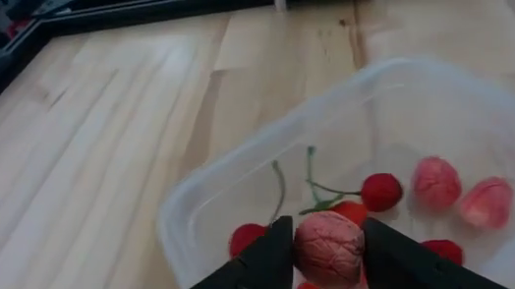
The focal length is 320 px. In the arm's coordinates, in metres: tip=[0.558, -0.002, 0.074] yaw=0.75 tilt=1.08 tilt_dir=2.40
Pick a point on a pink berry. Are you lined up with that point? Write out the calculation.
Pink berry: pixel (327, 249)
Going straight down, the gripper lands at: (327, 235)
Gap right in the image ≈ 0.001 m
Gap up in the image ≈ -0.011 m
Image right, in the arm's axes = (cos(yaw), sin(yaw)) = (cos(0.75), sin(0.75)) = (0.732, 0.682)
Image up, in the arm's axes = (-sin(yaw), cos(yaw)) = (-0.682, 0.732)
Move = gap right · image right + gap up · image up = 0.001 · (0.732, 0.682) + (-0.011) · (-0.682, 0.732) = (0.008, -0.007) m
New position = tip + move = (0.558, -0.002) + (0.008, -0.007) = (0.566, -0.009) m
Distance to move = √(0.008² + (-0.007)²) = 0.011 m
Lined up (within 0.02 m)? 0.011 < 0.02, so yes
